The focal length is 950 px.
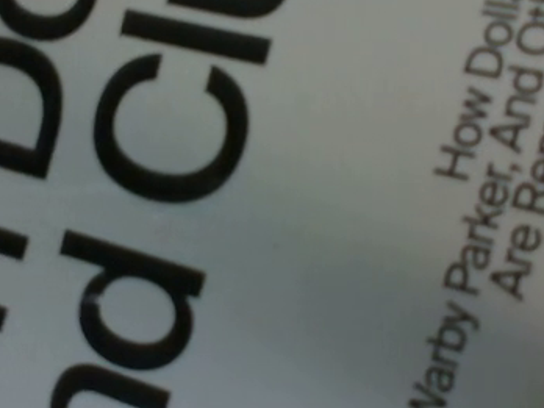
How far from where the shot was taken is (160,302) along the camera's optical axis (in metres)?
0.12

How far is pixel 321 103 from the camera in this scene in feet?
0.38

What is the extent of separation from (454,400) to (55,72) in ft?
0.21

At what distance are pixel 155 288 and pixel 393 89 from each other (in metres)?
0.04

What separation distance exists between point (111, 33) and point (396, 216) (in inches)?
1.72

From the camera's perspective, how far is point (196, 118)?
0.389 feet

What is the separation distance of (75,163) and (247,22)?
0.094 feet

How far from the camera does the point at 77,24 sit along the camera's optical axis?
124 mm

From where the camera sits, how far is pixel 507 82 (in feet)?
0.36

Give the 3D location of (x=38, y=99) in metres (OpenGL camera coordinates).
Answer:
(-0.031, 0.014, -0.125)

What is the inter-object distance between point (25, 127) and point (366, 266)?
0.160 feet

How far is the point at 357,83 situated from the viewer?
0.374 ft

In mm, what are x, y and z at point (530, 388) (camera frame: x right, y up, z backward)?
(29, -21, -107)

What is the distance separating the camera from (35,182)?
0.12 metres

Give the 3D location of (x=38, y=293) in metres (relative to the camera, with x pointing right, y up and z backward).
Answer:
(-0.030, -0.012, -0.122)

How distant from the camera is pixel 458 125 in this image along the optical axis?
11.1 cm

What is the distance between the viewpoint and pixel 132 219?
11.9 cm
